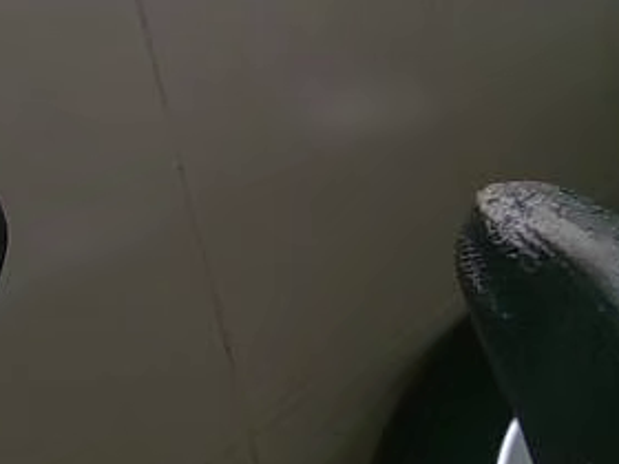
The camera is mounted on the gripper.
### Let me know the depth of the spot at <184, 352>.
Maybe 0.423 meters.

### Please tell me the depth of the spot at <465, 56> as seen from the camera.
Estimated at 0.550 meters.

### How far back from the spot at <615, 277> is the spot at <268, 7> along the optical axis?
Close to 0.355 meters.

